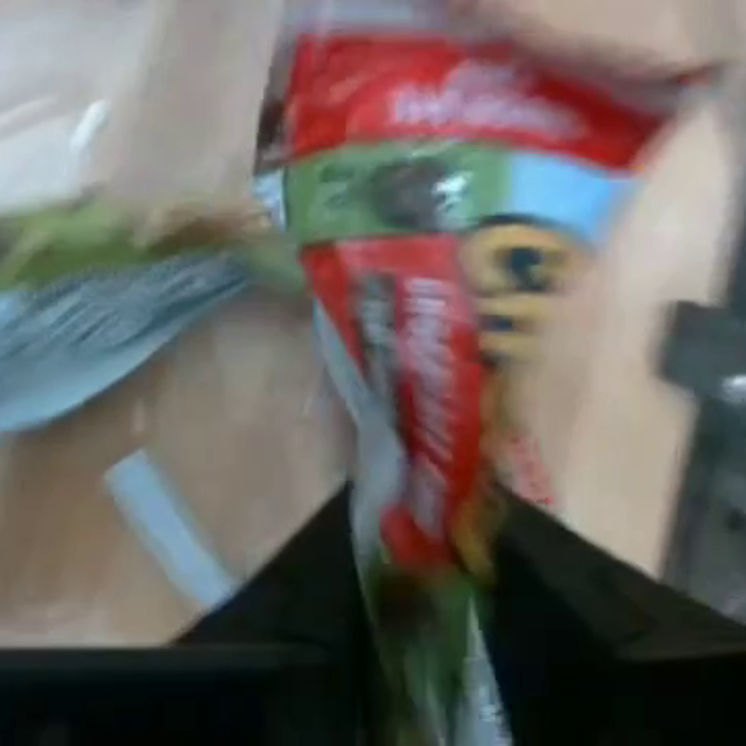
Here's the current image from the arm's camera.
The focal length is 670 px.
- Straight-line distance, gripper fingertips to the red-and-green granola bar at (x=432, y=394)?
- 39mm
